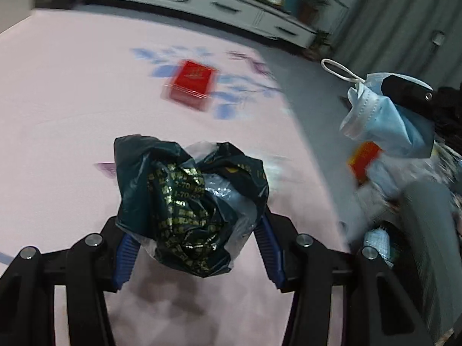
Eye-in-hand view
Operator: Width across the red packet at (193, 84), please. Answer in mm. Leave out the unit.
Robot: 54
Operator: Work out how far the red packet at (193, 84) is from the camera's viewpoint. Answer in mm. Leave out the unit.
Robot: 310
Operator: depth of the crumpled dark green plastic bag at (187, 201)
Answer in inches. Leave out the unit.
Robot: 3.6
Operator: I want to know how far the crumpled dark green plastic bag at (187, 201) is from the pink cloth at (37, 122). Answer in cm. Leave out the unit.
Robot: 21.7
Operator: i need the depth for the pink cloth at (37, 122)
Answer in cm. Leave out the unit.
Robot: 21.2
